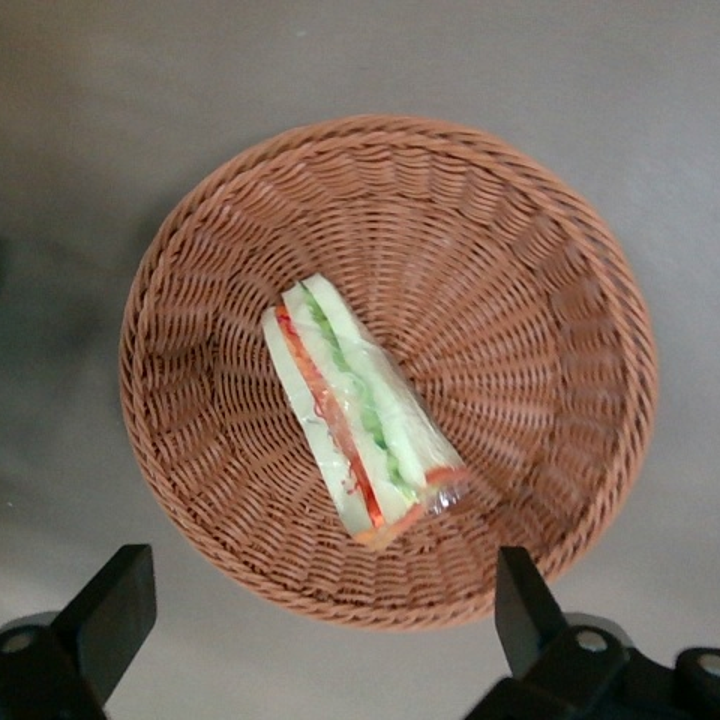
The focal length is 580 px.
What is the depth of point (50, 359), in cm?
39.2
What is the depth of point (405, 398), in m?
0.29
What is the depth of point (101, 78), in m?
0.34
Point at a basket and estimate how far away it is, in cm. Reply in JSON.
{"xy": [519, 285], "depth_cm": 33.4}
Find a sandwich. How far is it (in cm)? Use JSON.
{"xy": [357, 413], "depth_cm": 27.5}
